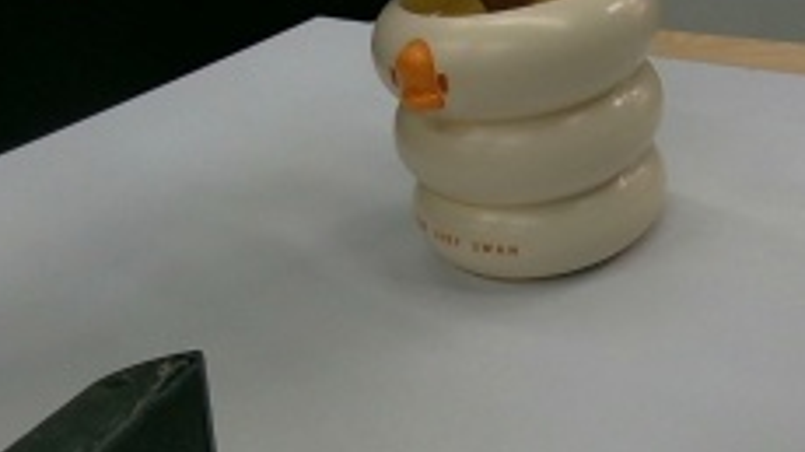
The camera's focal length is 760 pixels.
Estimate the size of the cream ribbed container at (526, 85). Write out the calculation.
Actual span ≈ 9.7 cm
Edges: (398, 145), (662, 91)
Span in the image = sqrt((662 - 398)^2 + (145 - 91)^2) = 269 px
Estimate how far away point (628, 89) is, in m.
0.263
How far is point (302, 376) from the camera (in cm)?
27.2
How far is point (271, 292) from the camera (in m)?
0.319
